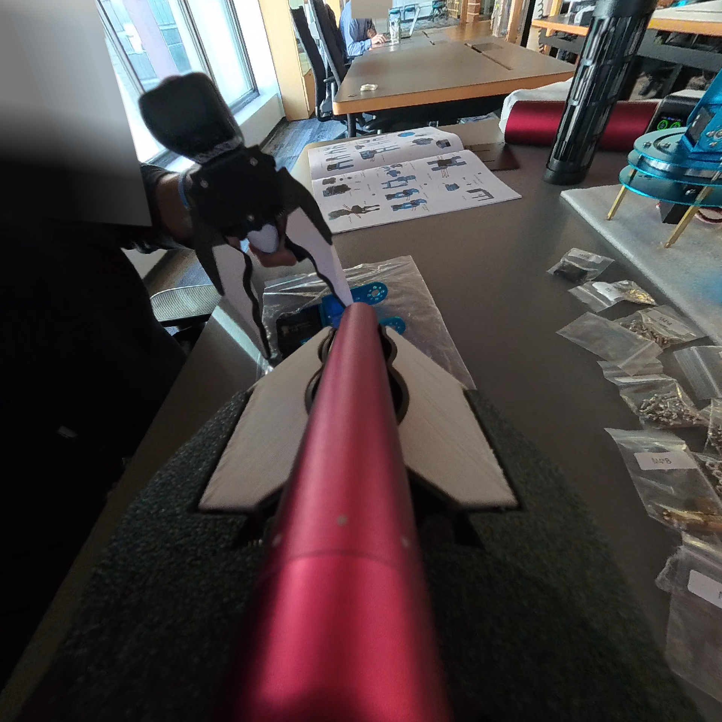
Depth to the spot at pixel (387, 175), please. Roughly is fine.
~513 mm
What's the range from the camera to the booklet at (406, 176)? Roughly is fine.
~506 mm
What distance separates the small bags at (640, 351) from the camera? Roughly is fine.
~230 mm
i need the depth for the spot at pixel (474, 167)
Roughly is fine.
~499 mm
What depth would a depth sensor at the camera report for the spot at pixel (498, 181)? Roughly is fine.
~462 mm
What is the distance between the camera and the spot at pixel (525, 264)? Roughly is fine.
~325 mm
